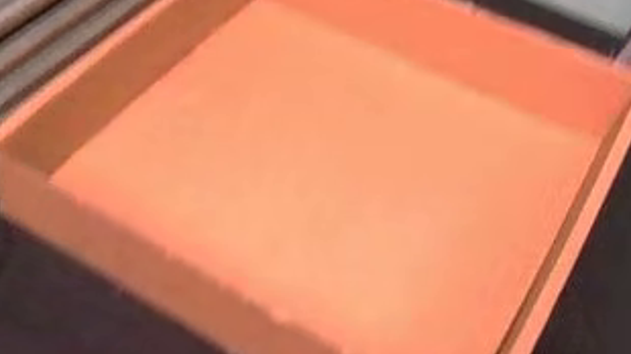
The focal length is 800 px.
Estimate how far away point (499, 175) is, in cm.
35.2
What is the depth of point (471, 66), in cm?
38.5
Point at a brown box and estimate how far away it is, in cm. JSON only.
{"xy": [349, 171], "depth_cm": 34.8}
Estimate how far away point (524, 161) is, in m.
0.36
